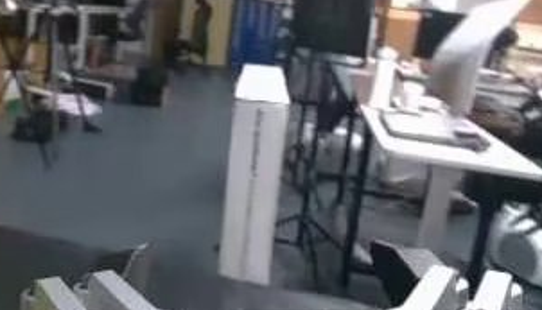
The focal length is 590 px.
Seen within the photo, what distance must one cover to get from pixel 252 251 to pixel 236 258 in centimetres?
4.1

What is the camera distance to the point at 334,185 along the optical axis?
3803 mm

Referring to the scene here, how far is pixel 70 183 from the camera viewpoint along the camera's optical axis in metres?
3.127

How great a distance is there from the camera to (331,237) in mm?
2746

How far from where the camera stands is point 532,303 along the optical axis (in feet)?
8.453

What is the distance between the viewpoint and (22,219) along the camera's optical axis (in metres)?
2.611

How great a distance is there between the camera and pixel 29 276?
23.39 inches

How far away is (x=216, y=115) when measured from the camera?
17.561 feet

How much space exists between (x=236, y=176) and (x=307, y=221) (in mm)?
1468

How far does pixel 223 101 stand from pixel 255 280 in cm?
483.3

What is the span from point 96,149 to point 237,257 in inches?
106.72

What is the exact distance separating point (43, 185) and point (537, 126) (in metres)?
2.368

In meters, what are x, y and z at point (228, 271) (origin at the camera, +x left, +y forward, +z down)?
(0.097, 1.343, 0.260)

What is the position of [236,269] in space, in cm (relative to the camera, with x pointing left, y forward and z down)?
(8.1, 134.2, 25.6)

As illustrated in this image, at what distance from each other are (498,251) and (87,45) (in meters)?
5.004

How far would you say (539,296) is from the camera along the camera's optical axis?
2.662 meters

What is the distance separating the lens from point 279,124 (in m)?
1.260

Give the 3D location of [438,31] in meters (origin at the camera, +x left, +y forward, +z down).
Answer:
(-1.123, 4.006, -0.836)
